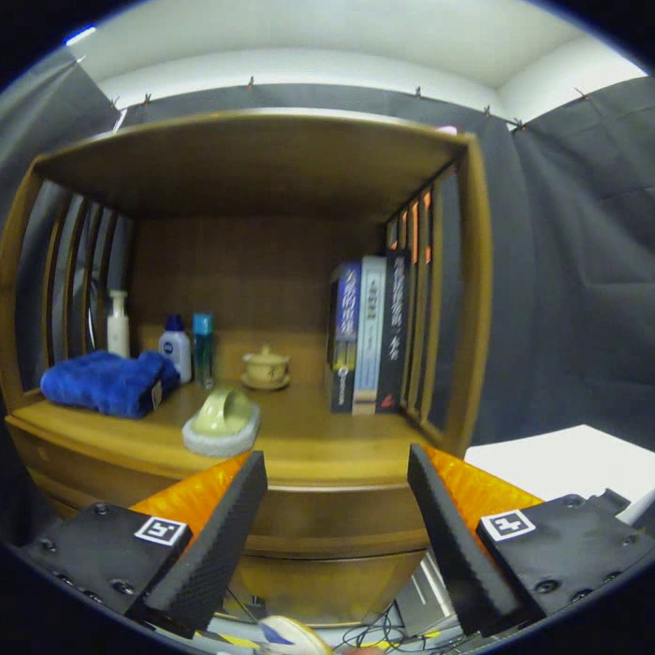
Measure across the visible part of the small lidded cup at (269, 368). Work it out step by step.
True span ≈ 8.5 cm
Opposite edges: (243, 368), (289, 368)
Span in the image = 289 - 243 = 46 px
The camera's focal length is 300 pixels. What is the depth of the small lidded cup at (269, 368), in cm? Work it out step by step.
Distance = focal length · true span / span in the image = 300 · 8.5 / 46 = 55.4 cm
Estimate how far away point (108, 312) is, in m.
0.457
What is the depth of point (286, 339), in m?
0.603
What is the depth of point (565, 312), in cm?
88.9
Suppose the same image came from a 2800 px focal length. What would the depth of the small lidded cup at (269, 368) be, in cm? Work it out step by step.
Distance = focal length · true span / span in the image = 2800 · 8.5 / 46 = 517.4 cm
